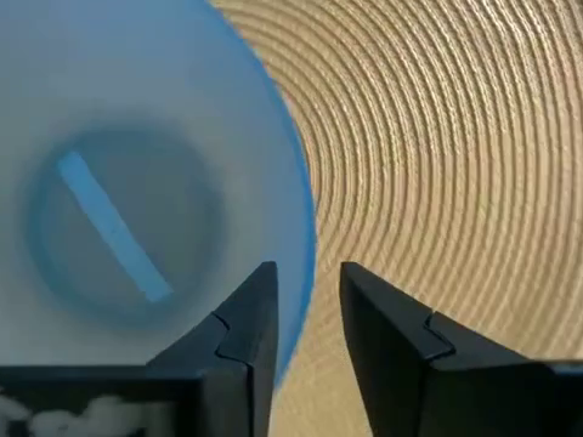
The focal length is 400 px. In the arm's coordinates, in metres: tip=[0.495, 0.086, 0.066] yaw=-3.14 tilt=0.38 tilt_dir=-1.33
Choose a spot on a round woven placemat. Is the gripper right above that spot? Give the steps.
Round woven placemat: at (458, 103)
Where the gripper would land: (318, 259)
Error right in the image ≈ 0.060 m
Error up in the image ≈ 0.068 m
Image right, in the arm's axes = (cos(yaw), sin(yaw)) = (cos(-3.14), sin(-3.14)) = (-1.000, -0.002)
Image up, in the arm's axes = (-sin(yaw), cos(yaw)) = (0.002, -1.000)
Move = error right × image right + error up × image up = 0.060 × (-1.000, -0.002) + 0.068 × (0.002, -1.000) = (-0.060, -0.068) m
New position = tip + move = (0.495, 0.086) + (-0.060, -0.068) = (0.435, 0.018) m
Distance to move = √((-0.060)² + (-0.068)²) = 0.091 m
Lined up (within 0.02 m)? 0.091 ≥ 0.02, so no
